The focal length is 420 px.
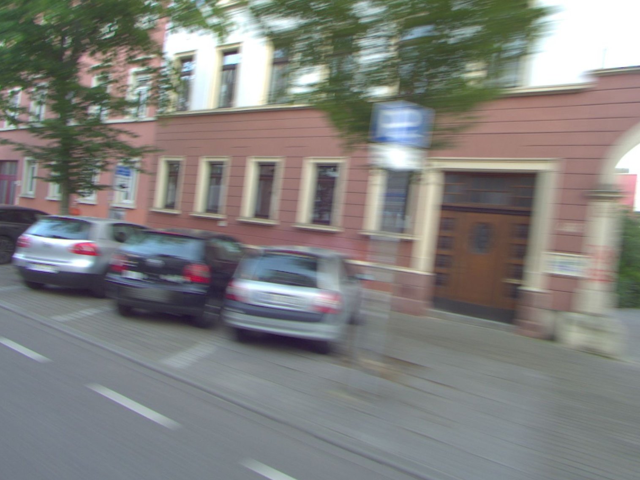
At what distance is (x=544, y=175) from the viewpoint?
8.91m

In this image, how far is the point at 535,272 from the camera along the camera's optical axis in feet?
28.9

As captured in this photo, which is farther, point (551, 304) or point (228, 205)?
point (228, 205)

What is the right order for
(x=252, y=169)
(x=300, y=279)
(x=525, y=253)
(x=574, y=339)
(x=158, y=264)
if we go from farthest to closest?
1. (x=252, y=169)
2. (x=525, y=253)
3. (x=574, y=339)
4. (x=158, y=264)
5. (x=300, y=279)

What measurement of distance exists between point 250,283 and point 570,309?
6.70 m

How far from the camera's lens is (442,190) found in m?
10.5

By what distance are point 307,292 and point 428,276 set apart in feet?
17.8

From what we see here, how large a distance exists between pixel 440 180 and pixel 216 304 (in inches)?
247

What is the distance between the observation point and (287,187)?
12337mm

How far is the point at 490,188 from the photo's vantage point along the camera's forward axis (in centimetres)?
961

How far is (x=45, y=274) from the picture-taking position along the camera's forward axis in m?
7.44

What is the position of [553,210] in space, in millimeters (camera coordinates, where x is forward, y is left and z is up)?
(8688, -4886, 602)

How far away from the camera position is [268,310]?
541 cm

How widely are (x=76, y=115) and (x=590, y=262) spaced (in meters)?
11.6

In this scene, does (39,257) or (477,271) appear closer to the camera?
(39,257)

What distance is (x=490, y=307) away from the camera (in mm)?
9433

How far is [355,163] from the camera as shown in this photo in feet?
36.8

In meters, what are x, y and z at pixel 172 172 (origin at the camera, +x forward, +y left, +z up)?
(15.72, 5.51, 2.43)

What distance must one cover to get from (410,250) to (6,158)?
22183mm

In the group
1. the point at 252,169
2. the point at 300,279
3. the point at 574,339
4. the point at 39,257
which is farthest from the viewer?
the point at 252,169

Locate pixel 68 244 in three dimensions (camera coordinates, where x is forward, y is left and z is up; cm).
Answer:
(751, 449, -7)

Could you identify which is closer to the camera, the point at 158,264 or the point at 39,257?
the point at 158,264

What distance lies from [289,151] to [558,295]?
791cm
